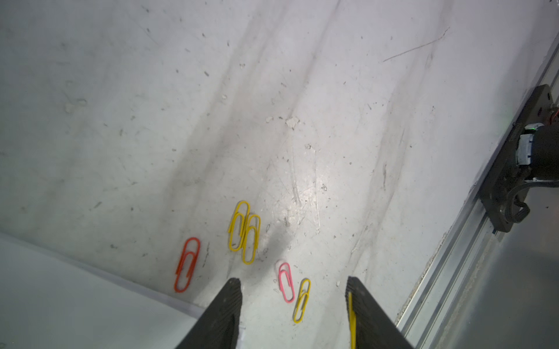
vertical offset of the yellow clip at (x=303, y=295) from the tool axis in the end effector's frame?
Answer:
Down: 4.1 centimetres.
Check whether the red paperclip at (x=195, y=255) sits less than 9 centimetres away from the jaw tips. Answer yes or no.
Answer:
Yes.
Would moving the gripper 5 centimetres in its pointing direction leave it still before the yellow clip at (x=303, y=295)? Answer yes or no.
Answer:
No.
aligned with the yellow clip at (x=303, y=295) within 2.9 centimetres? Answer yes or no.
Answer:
No.
